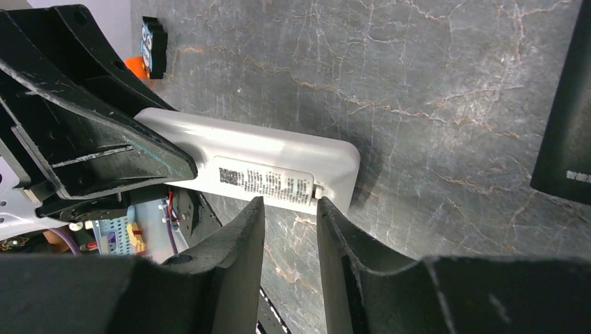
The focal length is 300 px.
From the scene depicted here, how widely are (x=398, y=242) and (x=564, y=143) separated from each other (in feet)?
0.29

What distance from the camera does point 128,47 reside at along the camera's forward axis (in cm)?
59.4

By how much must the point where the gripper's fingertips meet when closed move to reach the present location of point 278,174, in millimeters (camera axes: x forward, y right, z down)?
(11, -7, -13)

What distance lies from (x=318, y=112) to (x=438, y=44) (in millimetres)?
80

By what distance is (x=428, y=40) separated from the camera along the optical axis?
0.13 metres

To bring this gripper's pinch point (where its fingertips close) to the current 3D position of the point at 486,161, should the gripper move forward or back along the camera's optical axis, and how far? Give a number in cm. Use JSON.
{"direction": "back", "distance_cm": 2.8}

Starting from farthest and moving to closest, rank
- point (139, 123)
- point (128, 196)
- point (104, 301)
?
point (128, 196), point (139, 123), point (104, 301)

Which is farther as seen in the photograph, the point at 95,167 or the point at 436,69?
the point at 95,167

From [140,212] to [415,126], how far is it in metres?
0.72

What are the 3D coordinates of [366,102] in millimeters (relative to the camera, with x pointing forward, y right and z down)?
(162, 39, -35)

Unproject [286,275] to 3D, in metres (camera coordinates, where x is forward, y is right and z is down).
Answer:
(0.256, -0.006, 0.091)

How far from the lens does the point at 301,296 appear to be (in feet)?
0.80

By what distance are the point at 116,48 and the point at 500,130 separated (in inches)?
26.54

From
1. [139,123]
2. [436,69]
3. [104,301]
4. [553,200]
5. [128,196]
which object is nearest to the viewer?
[104,301]

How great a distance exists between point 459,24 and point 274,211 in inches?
7.21

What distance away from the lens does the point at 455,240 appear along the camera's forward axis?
0.448 feet

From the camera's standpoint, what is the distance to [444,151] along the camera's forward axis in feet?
0.44

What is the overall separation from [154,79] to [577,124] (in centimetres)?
47.8

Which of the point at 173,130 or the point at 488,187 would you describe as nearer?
the point at 488,187

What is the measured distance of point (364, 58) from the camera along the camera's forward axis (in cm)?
15.8

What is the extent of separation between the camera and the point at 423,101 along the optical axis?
0.450 feet

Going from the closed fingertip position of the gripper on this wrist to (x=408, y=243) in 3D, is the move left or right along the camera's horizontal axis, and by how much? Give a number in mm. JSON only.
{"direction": "right", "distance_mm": 61}

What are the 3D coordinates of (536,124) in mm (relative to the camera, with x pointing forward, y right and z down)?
(106, 86, -15)

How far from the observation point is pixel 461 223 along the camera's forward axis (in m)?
0.13

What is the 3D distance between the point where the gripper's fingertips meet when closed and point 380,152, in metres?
0.06

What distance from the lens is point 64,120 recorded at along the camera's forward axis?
6.49 inches
